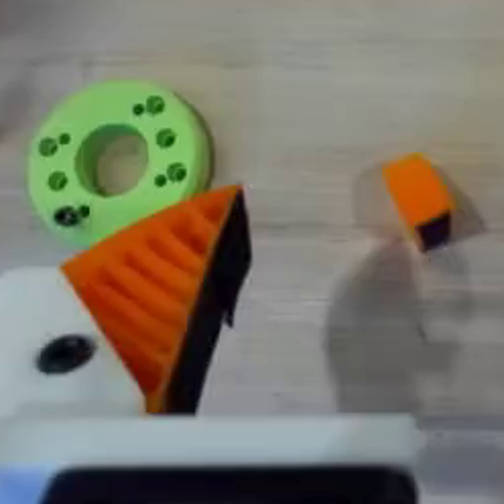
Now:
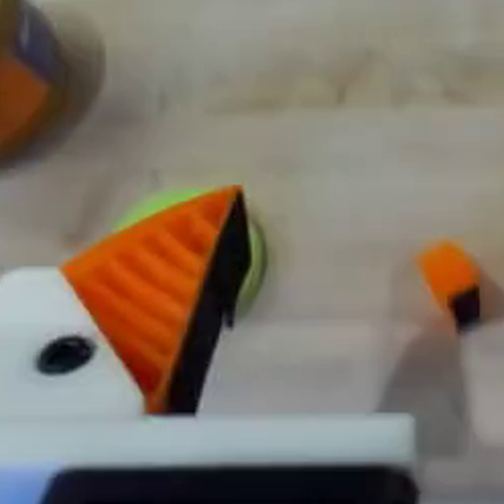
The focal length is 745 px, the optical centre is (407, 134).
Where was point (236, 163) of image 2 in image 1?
[179, 51]
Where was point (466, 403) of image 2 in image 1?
[430, 320]
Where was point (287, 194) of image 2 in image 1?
[237, 87]
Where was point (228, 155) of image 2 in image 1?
[170, 41]
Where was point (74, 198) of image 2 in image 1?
out of view
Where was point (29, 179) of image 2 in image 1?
out of view
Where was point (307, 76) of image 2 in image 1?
out of view
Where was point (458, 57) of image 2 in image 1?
out of view
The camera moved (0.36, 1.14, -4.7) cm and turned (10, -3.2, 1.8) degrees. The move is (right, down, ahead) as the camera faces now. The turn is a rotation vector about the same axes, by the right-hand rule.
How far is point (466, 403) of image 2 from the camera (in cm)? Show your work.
Same point in image 1: (430, 320)
Lens distortion: small
Corrected for the turn = (430, 320) rotated by (-10, 3.2, -1.8) degrees = (483, 465)
Disparity in y = 465 - 403 = 62 px
Pixels from centre = 465 - 134 = 331 px
Depth = (focal length · move down - pixels from centre · move ahead) / disparity = (745 · 1.14 - 331 · (-4.7)) / 62 = (849.3 - (-1555.7)) / 62 = 2405 / 62 = 38.8 cm
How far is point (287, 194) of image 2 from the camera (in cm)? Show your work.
Same point in image 1: (237, 87)
Lens distortion: small
Corrected for the turn = (237, 87) rotated by (-10, 3.2, -1.8) degrees = (280, 222)
Disparity in y = 222 - 194 = 28 px
Pixels from centre = 222 - 134 = 88 px
Depth = (focal length · move down - pixels from centre · move ahead) / disparity = (745 · 1.14 - 88 · (-4.7)) / 28 = (849.3 - (-413.6)) / 28 = 1262.9 / 28 = 45.1 cm
